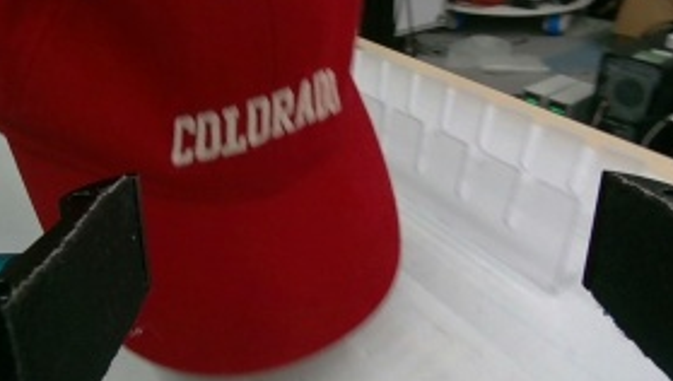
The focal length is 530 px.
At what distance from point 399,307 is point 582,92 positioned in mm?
1654

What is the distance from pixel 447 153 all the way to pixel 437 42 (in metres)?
2.703

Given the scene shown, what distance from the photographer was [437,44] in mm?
2851

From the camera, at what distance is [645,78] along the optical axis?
4.620 feet

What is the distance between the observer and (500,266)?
327mm

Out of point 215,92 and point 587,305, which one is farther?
point 587,305

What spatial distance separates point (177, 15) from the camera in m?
0.162

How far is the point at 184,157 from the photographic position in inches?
7.15

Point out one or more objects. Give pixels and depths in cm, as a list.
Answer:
- cap (199,119): 18.0 cm

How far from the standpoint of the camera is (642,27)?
2.313 meters

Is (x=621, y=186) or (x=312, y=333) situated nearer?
(x=621, y=186)

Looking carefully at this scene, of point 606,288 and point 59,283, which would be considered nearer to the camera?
point 59,283

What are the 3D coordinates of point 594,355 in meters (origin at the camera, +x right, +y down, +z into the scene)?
(0.130, 0.083, 0.272)

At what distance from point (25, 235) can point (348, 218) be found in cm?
26.9

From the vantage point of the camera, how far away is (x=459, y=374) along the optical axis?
0.263 meters

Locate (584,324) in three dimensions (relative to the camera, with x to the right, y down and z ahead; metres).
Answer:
(0.133, 0.072, 0.289)

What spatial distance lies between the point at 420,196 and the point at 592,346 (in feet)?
0.475

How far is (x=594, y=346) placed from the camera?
10.89 inches
